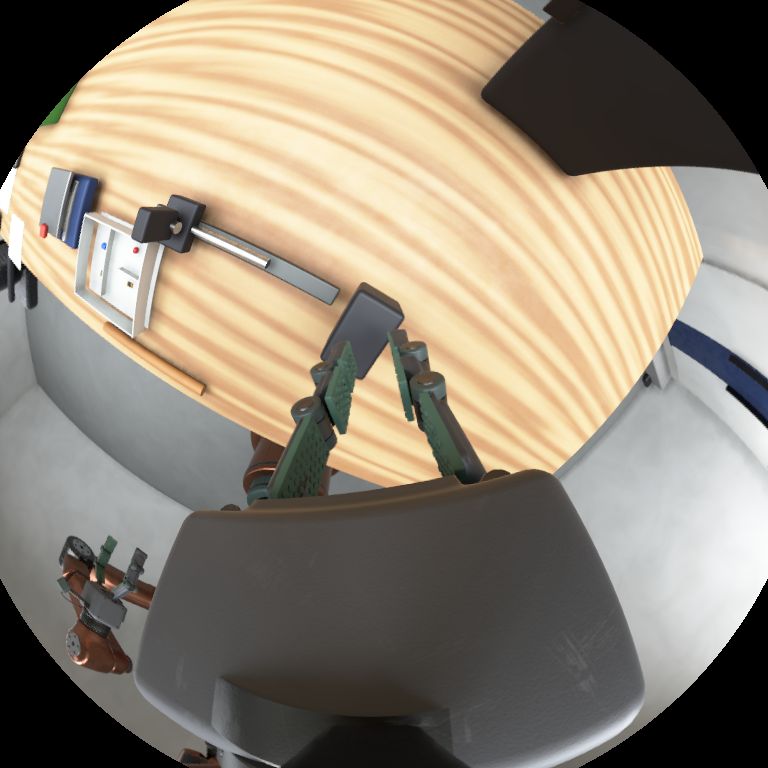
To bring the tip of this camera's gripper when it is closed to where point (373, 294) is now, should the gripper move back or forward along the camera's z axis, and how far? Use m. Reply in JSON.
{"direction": "forward", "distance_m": 0.053}

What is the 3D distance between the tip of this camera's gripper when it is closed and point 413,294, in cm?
19.3

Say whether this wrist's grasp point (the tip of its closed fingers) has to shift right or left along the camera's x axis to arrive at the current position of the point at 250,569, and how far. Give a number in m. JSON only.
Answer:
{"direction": "left", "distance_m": 0.017}

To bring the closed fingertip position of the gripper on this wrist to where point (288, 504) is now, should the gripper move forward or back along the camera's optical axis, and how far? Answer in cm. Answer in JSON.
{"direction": "back", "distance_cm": 11.5}

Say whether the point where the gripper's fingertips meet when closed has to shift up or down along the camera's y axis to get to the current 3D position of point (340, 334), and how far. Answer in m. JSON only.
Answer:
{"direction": "up", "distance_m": 0.032}

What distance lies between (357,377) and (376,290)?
0.298ft

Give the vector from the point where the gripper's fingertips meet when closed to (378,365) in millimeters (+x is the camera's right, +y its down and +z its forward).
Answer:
(0, -13, 207)

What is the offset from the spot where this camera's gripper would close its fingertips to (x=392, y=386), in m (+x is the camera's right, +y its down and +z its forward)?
(0.021, 0.017, 0.225)

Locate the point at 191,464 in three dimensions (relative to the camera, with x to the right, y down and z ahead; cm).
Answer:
(-147.9, 61.8, 154.3)

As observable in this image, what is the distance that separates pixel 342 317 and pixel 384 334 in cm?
4.1

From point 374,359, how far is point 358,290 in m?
0.07

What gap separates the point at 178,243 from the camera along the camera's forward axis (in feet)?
0.73

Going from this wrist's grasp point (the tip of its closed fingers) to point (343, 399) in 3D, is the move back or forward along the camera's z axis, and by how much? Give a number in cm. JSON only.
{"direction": "back", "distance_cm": 3.1}

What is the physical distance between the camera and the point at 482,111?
188 millimetres

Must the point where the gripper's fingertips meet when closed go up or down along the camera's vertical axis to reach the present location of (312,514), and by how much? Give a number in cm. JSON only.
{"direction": "down", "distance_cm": 4.0}

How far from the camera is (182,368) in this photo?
36.1 cm

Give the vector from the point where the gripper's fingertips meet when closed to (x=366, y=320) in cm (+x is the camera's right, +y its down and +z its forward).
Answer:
(-0.8, -4.3, 5.6)

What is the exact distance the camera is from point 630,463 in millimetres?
1249

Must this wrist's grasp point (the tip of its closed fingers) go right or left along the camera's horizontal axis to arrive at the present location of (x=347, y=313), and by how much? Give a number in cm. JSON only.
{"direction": "left", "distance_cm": 2.4}

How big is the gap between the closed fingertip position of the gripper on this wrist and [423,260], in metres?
0.20
